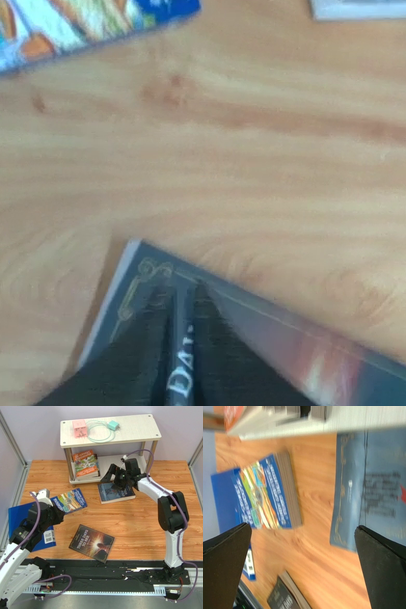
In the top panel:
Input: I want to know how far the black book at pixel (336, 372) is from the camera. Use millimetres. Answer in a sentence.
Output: From where the picture was taken, the black book at pixel (336, 372) is about 390 millimetres away.
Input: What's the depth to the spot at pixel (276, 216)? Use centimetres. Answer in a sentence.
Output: The z-distance from the camera to the spot at pixel (276, 216) is 39 centimetres.
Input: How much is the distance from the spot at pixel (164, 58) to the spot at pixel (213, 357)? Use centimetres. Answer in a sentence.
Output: The 3D distance between the spot at pixel (164, 58) and the spot at pixel (213, 357) comes to 29 centimetres.
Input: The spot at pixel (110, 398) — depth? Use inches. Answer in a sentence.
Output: The estimated depth of the spot at pixel (110, 398) from the camera is 3 inches.
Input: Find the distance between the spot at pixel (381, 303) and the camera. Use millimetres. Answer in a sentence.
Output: Relative to the camera, the spot at pixel (381, 303) sits at a depth of 418 millimetres.
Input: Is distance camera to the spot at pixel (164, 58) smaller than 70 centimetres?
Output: yep
